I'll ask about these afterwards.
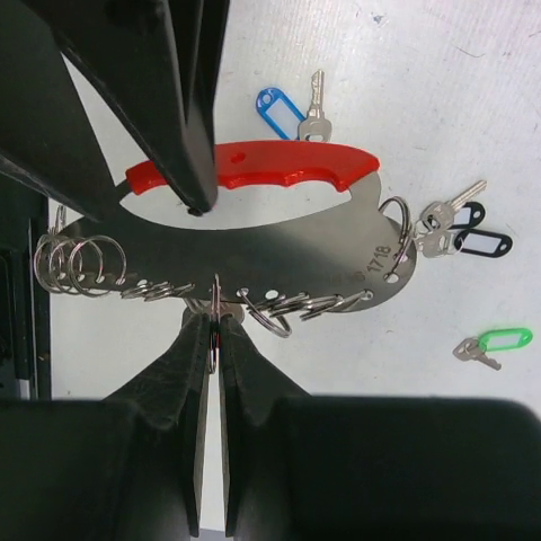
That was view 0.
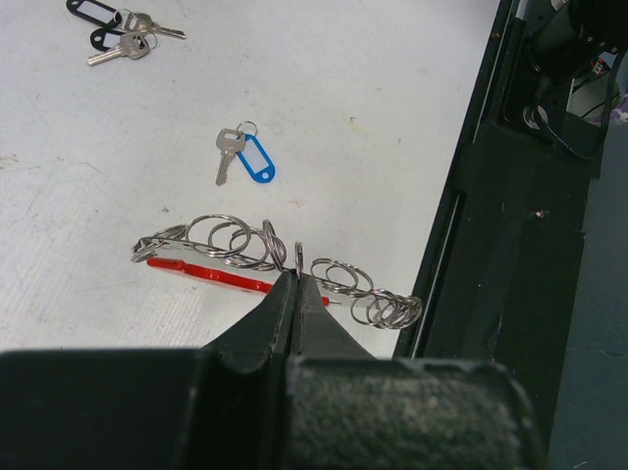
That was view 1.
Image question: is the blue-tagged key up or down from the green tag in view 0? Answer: up
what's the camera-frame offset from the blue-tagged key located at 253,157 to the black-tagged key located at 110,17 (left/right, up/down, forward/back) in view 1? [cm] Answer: left 12.9 cm; up 12.7 cm; forward 0.3 cm
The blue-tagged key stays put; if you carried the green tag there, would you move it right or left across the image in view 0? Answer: left
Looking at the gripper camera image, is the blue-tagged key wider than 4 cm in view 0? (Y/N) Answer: N
